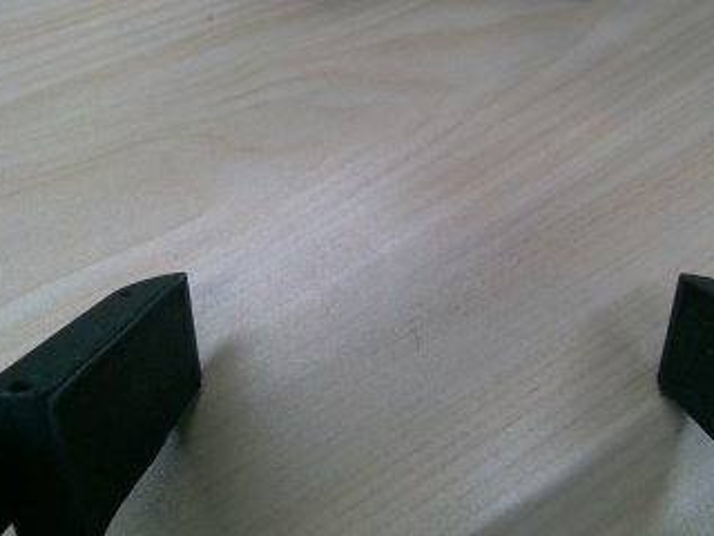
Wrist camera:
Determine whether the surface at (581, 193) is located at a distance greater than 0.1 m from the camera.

Yes.

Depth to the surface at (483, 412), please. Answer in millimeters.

Around 121 mm.

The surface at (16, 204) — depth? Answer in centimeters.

Around 15 cm.

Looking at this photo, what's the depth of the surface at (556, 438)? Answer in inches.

Around 5 in.

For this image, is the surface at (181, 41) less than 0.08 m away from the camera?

No.

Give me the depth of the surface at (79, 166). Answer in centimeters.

Around 16 cm.

